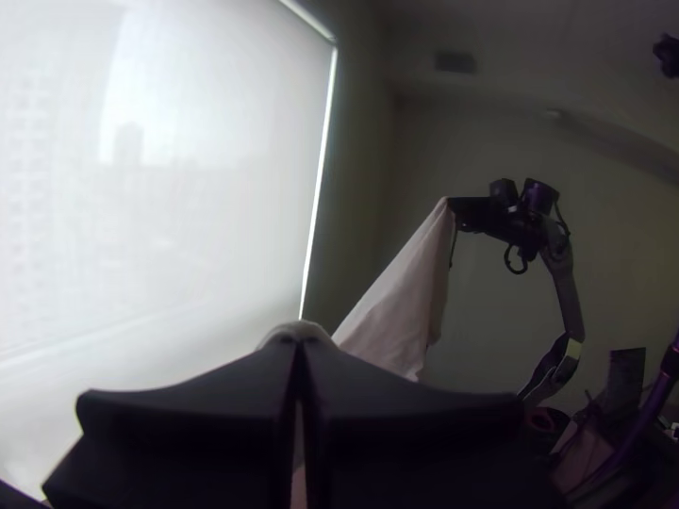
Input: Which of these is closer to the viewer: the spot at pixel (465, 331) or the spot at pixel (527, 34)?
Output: spot at pixel (527, 34)
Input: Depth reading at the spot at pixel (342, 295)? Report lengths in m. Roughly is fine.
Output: 1.7
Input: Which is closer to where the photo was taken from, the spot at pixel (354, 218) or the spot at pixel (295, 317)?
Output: spot at pixel (295, 317)
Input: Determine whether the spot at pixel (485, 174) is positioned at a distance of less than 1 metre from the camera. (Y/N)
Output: N
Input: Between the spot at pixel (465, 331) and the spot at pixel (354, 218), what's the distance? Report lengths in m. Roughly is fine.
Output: 1.0
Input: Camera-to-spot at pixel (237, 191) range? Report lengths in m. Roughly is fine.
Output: 0.9
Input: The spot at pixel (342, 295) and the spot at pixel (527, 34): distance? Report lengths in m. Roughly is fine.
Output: 1.9
